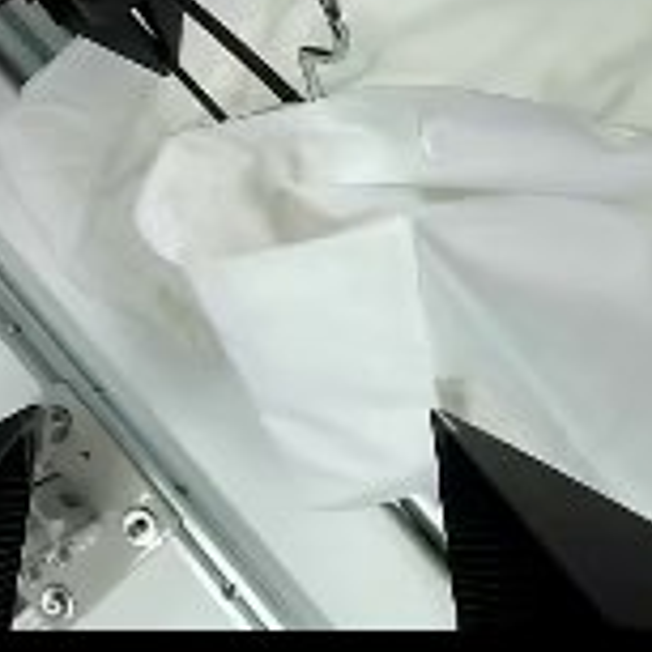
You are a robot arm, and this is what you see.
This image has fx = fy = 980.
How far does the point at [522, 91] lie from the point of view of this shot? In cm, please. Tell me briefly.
The point at [522, 91] is at a depth of 45.5 cm.
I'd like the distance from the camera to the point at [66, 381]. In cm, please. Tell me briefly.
Relative to the camera, the point at [66, 381] sits at a depth of 54.2 cm.
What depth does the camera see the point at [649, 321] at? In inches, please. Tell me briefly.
The camera sees the point at [649, 321] at a depth of 17.3 in.
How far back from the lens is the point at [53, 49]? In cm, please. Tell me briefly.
The point at [53, 49] sits 52.6 cm from the camera.
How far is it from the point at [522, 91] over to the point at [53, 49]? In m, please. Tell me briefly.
The distance of the point at [522, 91] from the point at [53, 49] is about 0.253 m.
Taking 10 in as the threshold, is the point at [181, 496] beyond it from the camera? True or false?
true
